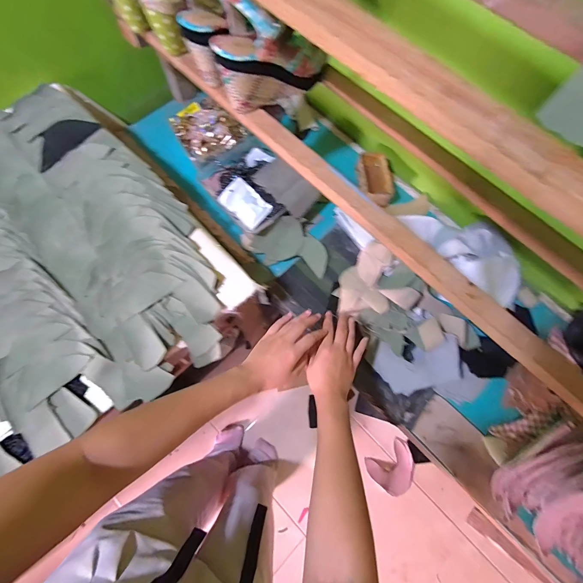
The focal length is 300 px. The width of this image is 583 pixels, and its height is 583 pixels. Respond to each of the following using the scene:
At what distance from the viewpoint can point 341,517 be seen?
30.4 cm

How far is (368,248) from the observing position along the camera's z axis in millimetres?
637

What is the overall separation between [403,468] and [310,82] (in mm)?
1256

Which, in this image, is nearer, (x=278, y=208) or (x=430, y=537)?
(x=278, y=208)

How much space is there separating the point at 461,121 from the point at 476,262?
1.415 feet

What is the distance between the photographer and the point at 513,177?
0.23 meters

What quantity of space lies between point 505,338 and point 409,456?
3.098 feet

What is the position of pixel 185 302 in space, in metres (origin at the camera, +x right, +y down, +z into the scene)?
(-0.180, 0.019, 0.502)

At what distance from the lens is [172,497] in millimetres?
588

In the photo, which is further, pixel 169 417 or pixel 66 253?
pixel 66 253

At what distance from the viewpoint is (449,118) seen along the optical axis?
0.788ft

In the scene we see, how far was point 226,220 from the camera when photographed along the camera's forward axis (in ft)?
2.30

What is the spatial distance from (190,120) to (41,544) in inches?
31.16

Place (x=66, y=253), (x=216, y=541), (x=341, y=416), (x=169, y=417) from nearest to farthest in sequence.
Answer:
(x=169, y=417) < (x=341, y=416) < (x=66, y=253) < (x=216, y=541)

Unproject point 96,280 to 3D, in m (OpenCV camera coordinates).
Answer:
(-0.331, -0.018, 0.502)

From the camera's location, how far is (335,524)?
0.30 meters

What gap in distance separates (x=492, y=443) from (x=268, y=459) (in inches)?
30.15

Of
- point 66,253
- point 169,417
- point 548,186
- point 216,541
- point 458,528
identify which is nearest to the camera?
point 548,186

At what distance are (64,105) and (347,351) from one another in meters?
0.70

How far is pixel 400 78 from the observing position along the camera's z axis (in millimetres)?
250

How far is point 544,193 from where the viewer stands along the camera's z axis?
227 mm

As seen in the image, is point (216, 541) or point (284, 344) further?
point (216, 541)

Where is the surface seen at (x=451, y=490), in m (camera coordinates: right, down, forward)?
(0.589, 0.731, 1.087)
